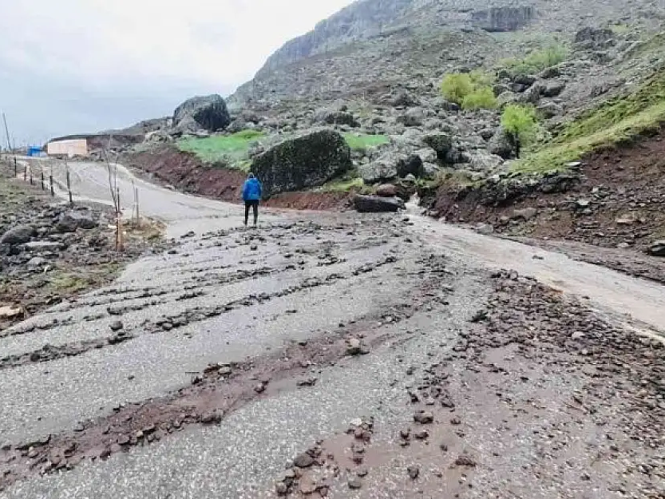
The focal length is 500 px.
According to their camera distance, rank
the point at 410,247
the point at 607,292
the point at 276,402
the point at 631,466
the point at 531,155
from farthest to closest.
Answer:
the point at 531,155, the point at 410,247, the point at 607,292, the point at 276,402, the point at 631,466

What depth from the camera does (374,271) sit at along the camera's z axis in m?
12.5

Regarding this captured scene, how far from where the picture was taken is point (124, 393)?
6.54m

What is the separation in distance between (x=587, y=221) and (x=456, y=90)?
40080 mm

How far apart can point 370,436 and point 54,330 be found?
6.19m

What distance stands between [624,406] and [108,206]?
24023mm

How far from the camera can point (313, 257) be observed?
46.7ft

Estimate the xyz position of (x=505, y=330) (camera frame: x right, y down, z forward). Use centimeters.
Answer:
(292, 136, 852)

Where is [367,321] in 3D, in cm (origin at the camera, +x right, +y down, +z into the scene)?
(63, 129, 904)

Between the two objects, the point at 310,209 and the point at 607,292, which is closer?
the point at 607,292

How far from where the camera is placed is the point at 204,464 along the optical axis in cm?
511

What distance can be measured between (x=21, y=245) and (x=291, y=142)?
15.3 meters

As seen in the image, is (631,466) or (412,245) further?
(412,245)

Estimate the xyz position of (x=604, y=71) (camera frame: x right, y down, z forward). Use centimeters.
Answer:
(2163, -1416, 4031)

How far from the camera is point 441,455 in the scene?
5264 mm

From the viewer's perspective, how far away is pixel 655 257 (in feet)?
43.6

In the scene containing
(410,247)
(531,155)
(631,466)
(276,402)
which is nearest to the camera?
(631,466)

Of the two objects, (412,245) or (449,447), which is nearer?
(449,447)

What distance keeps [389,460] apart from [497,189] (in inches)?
643

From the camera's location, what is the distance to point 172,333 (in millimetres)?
8614

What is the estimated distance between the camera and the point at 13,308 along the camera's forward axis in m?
9.74

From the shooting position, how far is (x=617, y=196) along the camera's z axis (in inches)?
631

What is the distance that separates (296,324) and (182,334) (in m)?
1.98
